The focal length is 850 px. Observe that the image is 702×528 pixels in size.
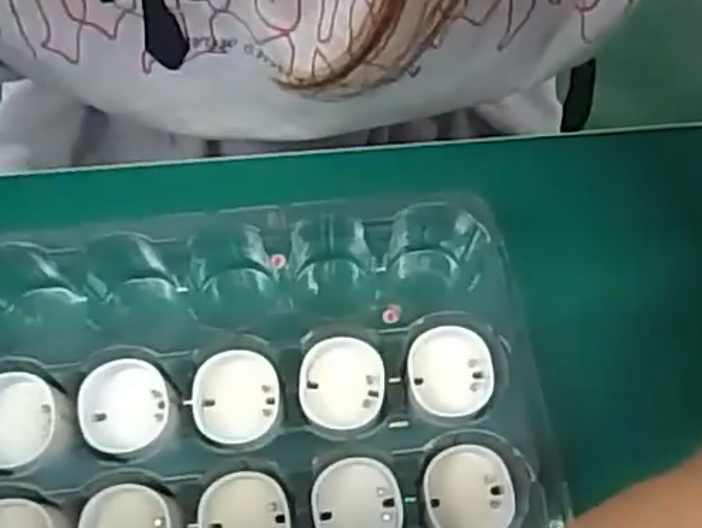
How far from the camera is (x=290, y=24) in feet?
0.948

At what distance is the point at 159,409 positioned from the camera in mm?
292

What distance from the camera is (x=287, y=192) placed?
36.8 cm

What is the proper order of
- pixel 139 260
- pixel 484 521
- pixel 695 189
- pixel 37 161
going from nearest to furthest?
1. pixel 484 521
2. pixel 139 260
3. pixel 695 189
4. pixel 37 161

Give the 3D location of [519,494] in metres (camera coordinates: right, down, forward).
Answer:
(0.054, 0.074, 0.272)

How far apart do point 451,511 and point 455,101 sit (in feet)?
0.514

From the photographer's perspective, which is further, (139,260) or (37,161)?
(37,161)

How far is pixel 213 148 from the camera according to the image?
1.408ft

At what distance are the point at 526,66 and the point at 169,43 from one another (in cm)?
13.1

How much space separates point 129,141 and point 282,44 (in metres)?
0.177

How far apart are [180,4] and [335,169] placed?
0.342ft

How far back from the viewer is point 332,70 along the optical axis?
0.288m

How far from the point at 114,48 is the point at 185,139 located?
0.371 ft

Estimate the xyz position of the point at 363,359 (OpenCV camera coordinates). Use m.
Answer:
(0.004, 0.033, 0.294)

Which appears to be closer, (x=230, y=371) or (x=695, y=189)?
(x=230, y=371)

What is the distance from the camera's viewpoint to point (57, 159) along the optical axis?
0.480 metres

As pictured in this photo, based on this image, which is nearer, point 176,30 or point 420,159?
point 176,30

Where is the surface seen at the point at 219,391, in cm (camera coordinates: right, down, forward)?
(-4.5, 4.3, 29.3)

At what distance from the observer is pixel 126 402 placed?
0.292 m

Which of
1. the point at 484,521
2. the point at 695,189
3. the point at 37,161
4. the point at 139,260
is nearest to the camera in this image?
the point at 484,521

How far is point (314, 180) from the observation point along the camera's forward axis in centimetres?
36.9

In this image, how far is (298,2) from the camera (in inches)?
11.01

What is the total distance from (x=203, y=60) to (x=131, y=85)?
0.097ft
